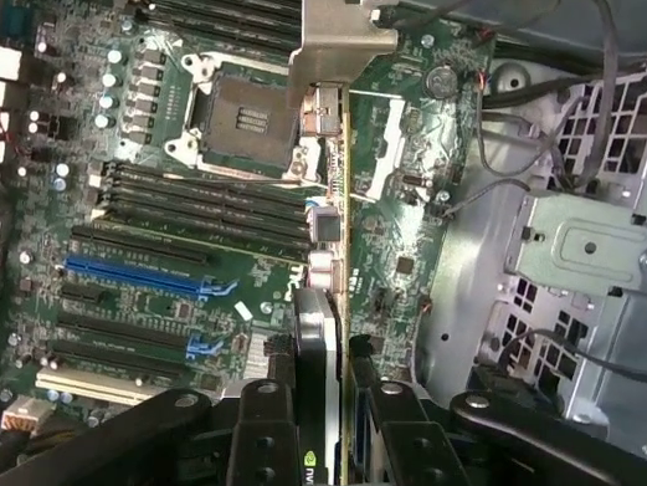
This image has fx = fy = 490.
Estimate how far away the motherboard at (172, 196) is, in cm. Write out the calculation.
True size ≈ 28.9 cm
Opposite edges: (14, 159), (438, 259)
Size in pixels = √((438 - 14)² + (259 - 159)²) = 436 px
Depth = focal length × true size / size in pixels = 490 × 28.9 / 436 = 32.5 cm
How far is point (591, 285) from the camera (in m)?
0.256
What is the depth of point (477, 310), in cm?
35.3
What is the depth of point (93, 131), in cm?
31.6
